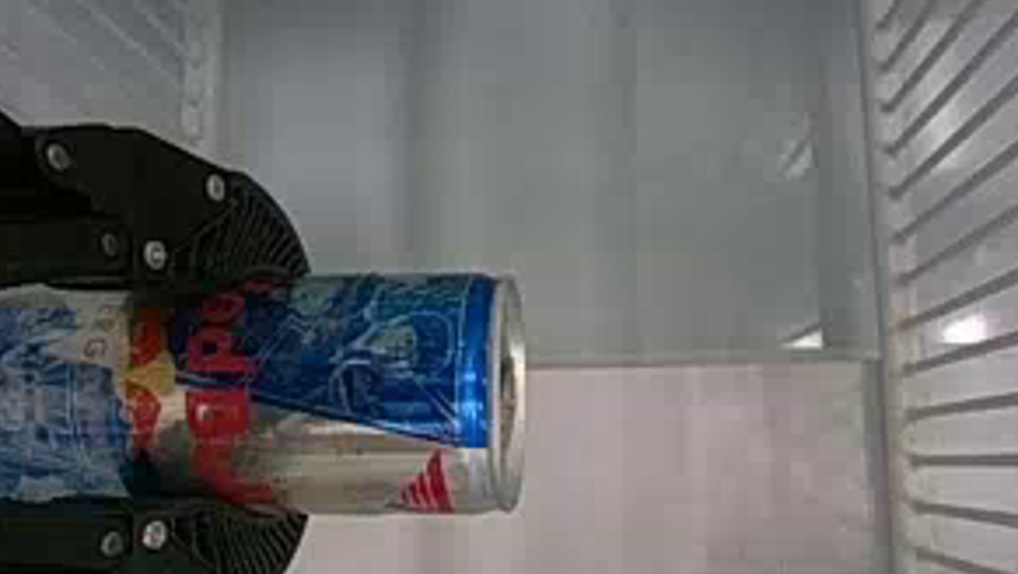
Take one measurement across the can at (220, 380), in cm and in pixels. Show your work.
Real span ≈ 4.1 cm
Opposite edges: (220, 295), (220, 495)
Span in the image = 495 − 295 = 200 px
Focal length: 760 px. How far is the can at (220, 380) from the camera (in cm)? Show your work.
Depth = focal length × real span / span in the image = 760 × 4.1 / 200 = 15.6 cm
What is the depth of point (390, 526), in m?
0.306
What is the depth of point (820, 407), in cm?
29.6
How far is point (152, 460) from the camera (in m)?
0.151
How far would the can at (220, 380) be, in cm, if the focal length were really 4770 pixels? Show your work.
Depth = focal length × real span / span in the image = 4770 × 4.1 / 200 = 97.8 cm
